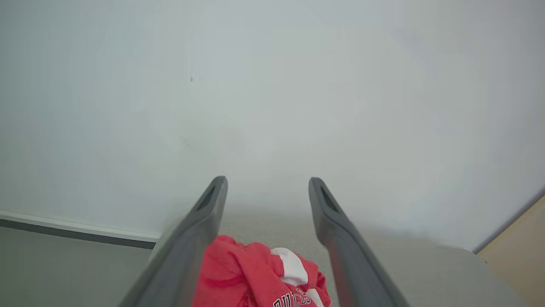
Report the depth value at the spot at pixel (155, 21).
388 millimetres

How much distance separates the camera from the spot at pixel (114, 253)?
682 millimetres

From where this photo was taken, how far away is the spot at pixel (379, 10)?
373 millimetres

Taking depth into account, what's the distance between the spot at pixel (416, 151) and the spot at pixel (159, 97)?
625 millimetres

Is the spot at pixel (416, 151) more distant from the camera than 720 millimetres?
no

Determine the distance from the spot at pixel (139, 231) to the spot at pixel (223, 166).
391 millimetres

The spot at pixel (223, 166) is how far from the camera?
548 millimetres

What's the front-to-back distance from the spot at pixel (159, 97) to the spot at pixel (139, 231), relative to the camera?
214 millimetres

